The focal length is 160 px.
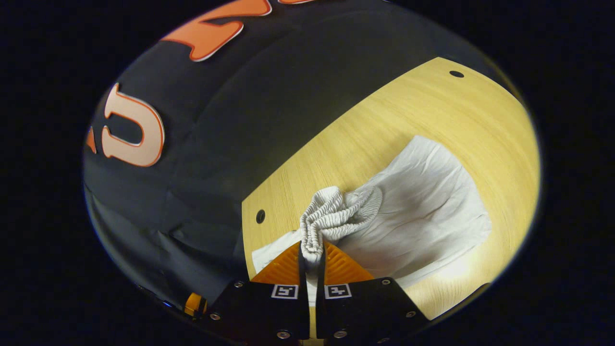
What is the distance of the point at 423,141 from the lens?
15.8 centimetres

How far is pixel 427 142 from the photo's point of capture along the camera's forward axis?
0.500 ft

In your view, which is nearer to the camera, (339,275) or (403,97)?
(339,275)

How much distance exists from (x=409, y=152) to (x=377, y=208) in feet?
0.314

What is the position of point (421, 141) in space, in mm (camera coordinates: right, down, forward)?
(153, -54, 161)

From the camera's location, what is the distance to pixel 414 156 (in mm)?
162

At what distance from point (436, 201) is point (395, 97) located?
10.28 inches

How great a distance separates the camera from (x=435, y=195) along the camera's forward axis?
12.5cm

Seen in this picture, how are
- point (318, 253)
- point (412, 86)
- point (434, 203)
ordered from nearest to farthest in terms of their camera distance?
point (318, 253) → point (434, 203) → point (412, 86)

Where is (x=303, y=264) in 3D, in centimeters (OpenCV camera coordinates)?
(-0.3, 6.7, 8.8)

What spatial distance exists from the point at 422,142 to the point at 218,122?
0.379 meters

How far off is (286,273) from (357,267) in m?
0.047

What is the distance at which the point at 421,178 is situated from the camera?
0.145 metres

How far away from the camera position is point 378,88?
301 mm

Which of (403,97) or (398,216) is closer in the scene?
(398,216)

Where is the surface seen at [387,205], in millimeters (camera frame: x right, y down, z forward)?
(92, 39, 160)

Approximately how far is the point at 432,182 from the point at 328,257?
0.471 feet

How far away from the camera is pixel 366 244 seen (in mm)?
150

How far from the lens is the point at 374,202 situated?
167 mm

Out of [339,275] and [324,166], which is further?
[324,166]

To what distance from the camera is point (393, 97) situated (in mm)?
254

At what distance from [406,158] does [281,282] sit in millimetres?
202

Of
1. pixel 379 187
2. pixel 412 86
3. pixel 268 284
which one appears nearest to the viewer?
pixel 268 284
